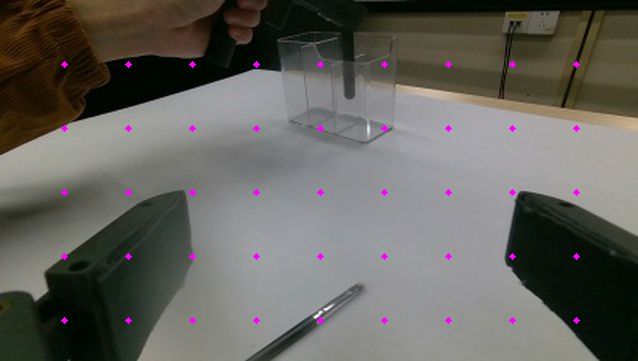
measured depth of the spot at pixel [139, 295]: 2.5 in
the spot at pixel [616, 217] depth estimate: 8.7 in
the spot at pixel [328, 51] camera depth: 14.8 in
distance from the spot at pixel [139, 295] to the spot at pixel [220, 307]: 5.4 in
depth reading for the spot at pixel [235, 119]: 17.7 in
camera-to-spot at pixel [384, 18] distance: 60.9 in
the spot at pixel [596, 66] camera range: 45.5 in
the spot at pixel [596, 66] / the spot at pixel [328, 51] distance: 50.3 in
